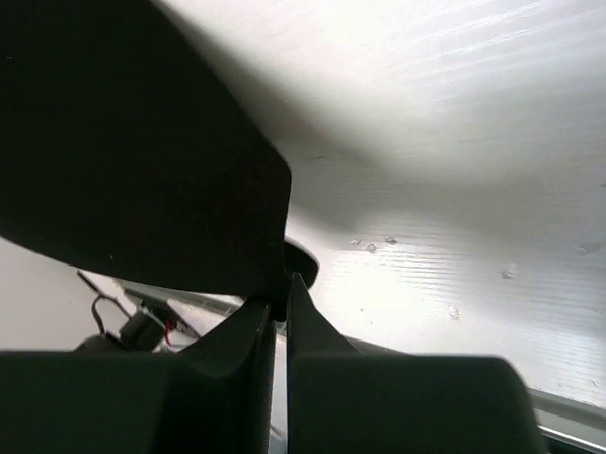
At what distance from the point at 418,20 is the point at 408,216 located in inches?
3.16

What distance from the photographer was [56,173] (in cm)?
14.3

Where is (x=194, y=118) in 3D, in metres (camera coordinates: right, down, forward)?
(-0.043, -0.043, 0.157)

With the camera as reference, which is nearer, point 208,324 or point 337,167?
point 337,167

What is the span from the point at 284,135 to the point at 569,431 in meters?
0.23

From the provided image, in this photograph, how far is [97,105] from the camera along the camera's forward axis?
146 millimetres

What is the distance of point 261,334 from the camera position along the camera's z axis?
90 millimetres

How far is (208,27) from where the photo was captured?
0.16 meters

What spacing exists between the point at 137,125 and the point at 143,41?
34 millimetres

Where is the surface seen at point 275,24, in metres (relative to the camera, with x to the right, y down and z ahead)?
(-0.010, -0.071, 0.140)

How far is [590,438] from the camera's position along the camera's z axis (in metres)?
0.22

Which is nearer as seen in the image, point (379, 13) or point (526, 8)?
point (526, 8)

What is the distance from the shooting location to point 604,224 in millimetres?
124

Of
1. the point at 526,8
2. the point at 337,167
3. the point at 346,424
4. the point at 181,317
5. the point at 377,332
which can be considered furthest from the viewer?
the point at 181,317

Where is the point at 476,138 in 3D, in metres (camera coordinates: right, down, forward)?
(0.056, -0.028, 0.128)

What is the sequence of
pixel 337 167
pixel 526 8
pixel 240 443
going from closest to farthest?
pixel 240 443 < pixel 526 8 < pixel 337 167

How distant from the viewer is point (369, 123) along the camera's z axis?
0.15 metres

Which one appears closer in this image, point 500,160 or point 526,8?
point 526,8

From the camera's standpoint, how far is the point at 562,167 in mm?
119

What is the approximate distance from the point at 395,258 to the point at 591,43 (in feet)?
0.40

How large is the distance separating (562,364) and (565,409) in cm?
5.3

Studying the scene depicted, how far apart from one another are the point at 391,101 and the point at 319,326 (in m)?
0.08

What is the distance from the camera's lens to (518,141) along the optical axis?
121mm
